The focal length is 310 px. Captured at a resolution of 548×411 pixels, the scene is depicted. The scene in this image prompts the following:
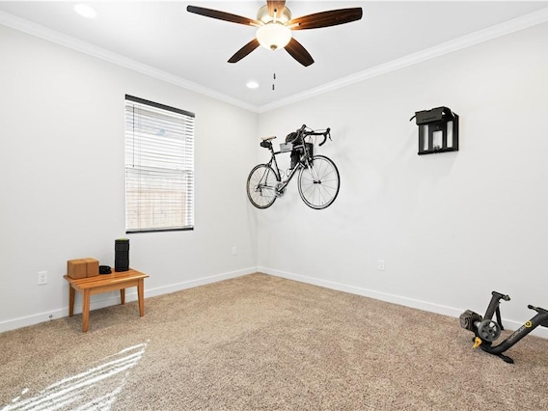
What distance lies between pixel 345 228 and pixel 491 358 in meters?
2.00

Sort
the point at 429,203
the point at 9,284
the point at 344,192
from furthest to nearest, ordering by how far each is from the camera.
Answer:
the point at 344,192, the point at 429,203, the point at 9,284

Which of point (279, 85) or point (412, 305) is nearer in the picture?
point (412, 305)

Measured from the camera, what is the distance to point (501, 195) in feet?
9.44

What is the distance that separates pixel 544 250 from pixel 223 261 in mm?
3606

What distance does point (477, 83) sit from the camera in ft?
9.88

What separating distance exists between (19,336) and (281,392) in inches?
89.8

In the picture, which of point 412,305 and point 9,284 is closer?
point 9,284

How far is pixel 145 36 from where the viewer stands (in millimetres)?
2986

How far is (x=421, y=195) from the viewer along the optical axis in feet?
11.0

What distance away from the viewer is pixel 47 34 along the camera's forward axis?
287cm

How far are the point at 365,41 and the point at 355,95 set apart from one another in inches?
34.0

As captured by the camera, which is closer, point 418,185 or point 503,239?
point 503,239

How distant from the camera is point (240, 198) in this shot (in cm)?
479

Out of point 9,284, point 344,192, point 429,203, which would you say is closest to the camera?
point 9,284

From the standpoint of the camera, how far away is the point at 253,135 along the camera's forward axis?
16.4ft

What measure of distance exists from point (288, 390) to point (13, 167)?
9.58ft

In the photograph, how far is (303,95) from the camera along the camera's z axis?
14.5 ft

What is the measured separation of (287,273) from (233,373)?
2629 mm

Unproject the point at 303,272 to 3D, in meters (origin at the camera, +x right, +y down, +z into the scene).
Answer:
(0.42, 0.96, 4.46)

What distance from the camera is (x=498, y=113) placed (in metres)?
2.90

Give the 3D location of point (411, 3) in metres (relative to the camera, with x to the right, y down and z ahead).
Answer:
(1.11, -1.64, 2.53)

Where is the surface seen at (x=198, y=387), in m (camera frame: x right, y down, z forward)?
(-0.47, 1.12, 1.91)
